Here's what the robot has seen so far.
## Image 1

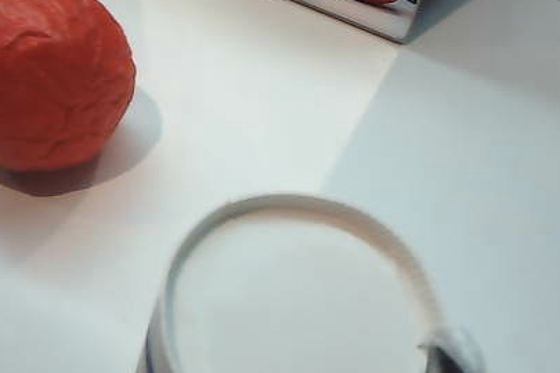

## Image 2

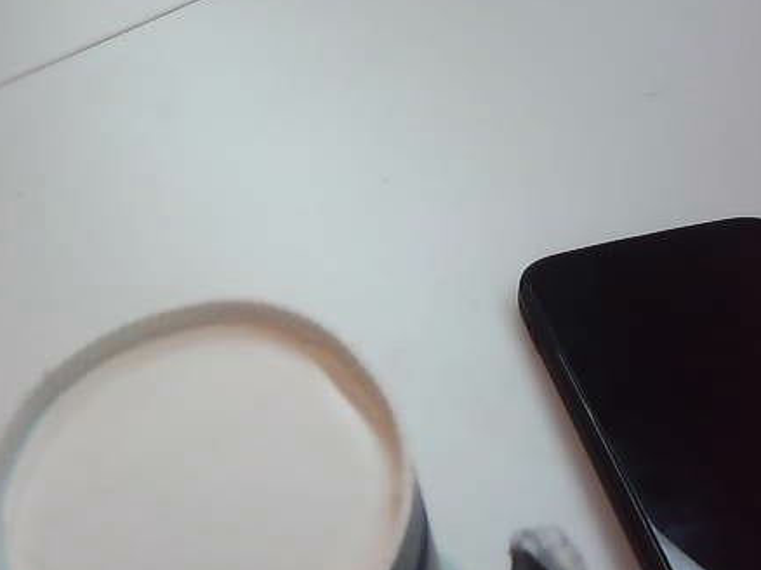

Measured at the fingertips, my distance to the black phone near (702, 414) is 14.8 cm.
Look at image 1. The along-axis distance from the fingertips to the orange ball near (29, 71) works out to 12.1 cm.
